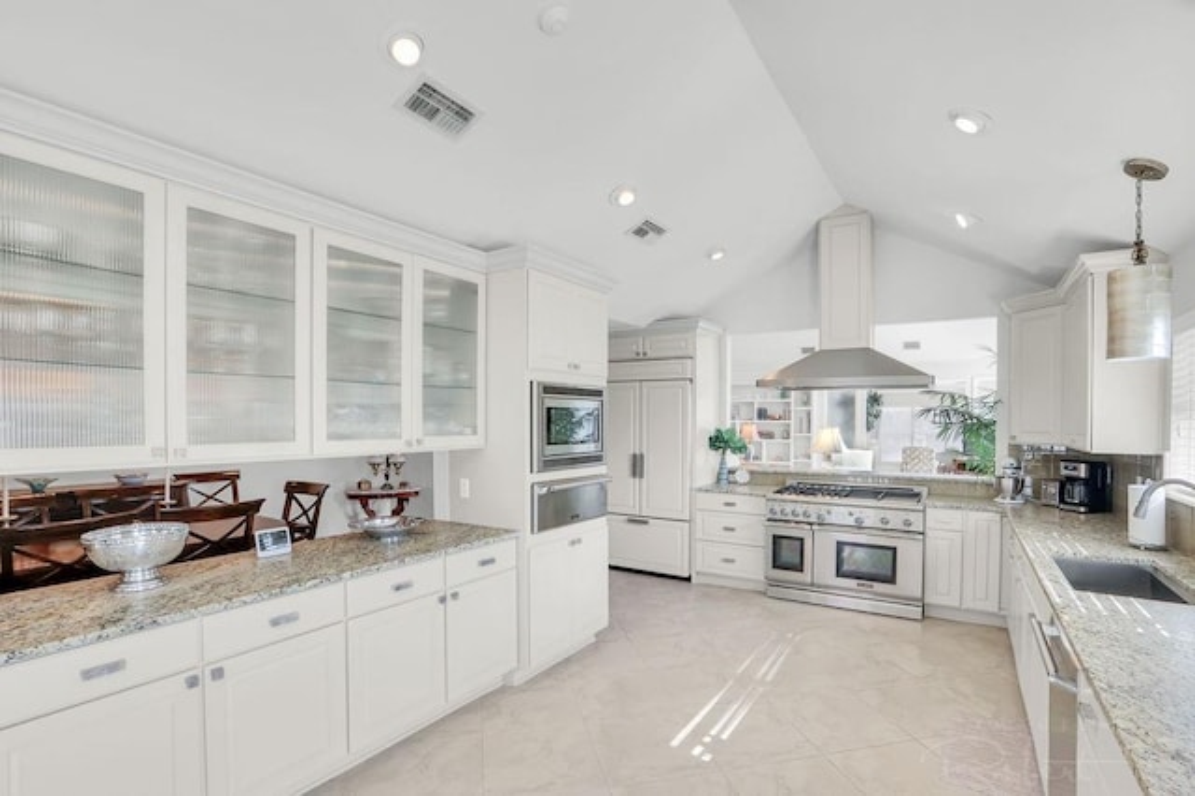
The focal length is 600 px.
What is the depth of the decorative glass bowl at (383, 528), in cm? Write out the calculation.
Endpoints: (352, 524), (422, 522)
Physical size ≈ 34.9 cm
Size in pixels = sqrt((422 - 352)^2 + (524 - 522)^2) = 70 px
Depth = focal length * physical size / size in pixels = 600 * 34.9 / 70 = 299.1 cm
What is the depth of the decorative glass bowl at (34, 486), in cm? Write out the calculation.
Endpoints: (16, 480), (56, 480)
Physical size ≈ 24.6 cm
Size in pixels = 56 - 16 = 40 px
Depth = focal length * physical size / size in pixels = 600 * 24.6 / 40 = 369.0 cm
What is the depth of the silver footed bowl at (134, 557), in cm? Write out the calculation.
Endpoints: (82, 547), (189, 528)
Physical size ≈ 38.0 cm
Size in pixels = sqrt((189 - 82)^2 + (547 - 528)^2) = 109 px
Depth = focal length * physical size / size in pixels = 600 * 38.0 / 109 = 209.2 cm
